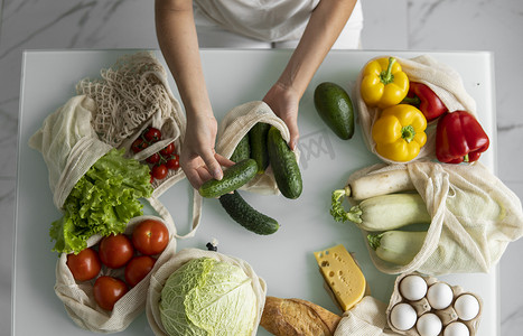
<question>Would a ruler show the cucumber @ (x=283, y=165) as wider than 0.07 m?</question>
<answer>no</answer>
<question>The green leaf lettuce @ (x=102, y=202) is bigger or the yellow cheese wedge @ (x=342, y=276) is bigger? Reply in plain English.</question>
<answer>Comparing the real dimensions of the green leaf lettuce @ (x=102, y=202) and the yellow cheese wedge @ (x=342, y=276), the bigger is the green leaf lettuce.</answer>
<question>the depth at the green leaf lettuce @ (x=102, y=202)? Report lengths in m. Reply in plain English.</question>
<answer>The green leaf lettuce @ (x=102, y=202) has a depth from the camera of 1.2 m.</answer>
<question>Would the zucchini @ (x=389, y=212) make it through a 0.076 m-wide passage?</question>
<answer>yes</answer>
